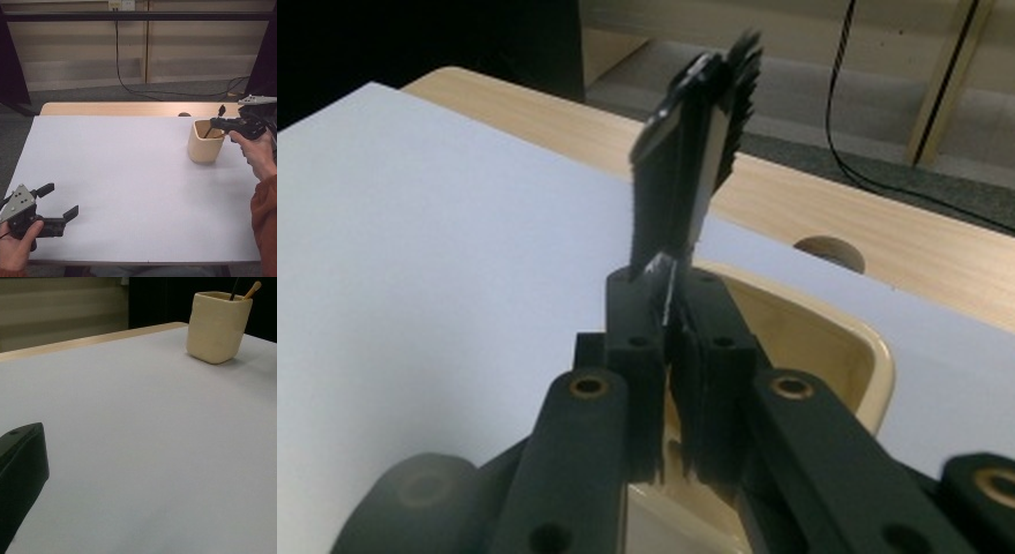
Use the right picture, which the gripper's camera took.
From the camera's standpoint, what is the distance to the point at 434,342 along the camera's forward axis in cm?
30.3

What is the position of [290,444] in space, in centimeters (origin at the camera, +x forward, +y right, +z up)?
(26.3, -19.7, -9.3)

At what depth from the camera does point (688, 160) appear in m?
0.09

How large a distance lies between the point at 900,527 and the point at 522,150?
0.43m

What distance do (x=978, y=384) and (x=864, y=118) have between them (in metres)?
1.43

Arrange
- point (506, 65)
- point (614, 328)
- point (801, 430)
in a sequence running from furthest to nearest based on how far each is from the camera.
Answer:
point (506, 65) → point (614, 328) → point (801, 430)

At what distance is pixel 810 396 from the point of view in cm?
7.1

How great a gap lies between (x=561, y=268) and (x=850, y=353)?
21.8cm

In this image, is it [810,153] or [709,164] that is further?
[810,153]

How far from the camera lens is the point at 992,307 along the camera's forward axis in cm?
31.2

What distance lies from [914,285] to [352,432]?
1.140 feet

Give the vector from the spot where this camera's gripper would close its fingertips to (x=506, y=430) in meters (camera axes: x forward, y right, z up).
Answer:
(0.148, -0.076, -0.075)

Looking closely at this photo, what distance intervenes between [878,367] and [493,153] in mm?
384

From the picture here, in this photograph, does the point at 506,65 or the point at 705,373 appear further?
the point at 506,65

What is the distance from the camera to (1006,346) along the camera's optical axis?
10.72 inches

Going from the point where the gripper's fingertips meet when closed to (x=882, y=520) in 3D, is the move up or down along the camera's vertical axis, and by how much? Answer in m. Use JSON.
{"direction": "down", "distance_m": 0.018}

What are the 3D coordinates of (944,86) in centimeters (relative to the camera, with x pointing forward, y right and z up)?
(125.7, 72.4, 46.4)

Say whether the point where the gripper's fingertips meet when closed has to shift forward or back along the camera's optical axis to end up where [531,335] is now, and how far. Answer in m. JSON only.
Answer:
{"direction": "forward", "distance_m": 0.189}

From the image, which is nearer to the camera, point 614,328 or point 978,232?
point 614,328

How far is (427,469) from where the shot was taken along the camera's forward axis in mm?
57

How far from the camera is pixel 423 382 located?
285mm

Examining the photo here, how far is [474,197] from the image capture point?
40.1 centimetres

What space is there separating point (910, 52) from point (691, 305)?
1417 millimetres

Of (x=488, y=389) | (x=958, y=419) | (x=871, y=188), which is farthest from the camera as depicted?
(x=871, y=188)

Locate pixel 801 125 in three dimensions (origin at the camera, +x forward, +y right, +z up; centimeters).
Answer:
(157.3, 47.7, 46.7)

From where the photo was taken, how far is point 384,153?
1.509 ft

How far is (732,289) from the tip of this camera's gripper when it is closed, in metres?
0.07
